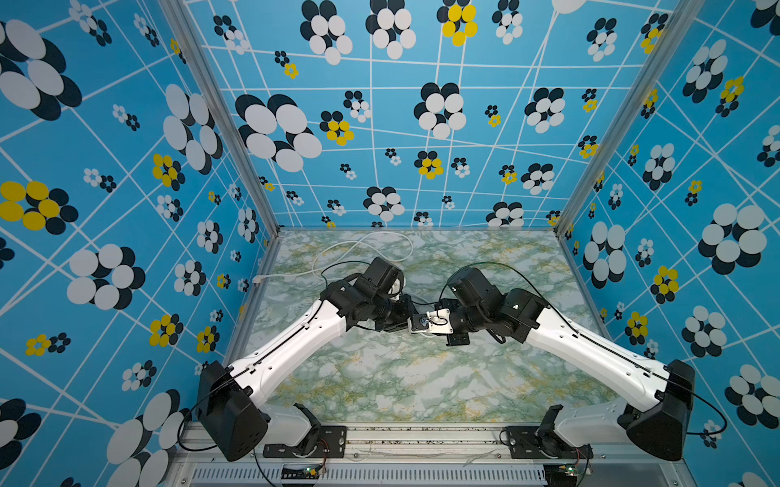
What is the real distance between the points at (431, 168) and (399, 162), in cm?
11.4
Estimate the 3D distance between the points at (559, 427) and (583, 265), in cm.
69.3
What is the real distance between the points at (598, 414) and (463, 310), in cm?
29.8
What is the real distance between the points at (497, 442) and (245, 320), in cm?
85.4
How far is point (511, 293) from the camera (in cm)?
54.0
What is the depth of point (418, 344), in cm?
92.0
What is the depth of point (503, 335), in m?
0.517
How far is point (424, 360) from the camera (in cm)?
89.0
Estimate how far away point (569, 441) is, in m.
0.617
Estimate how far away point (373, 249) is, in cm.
116.0
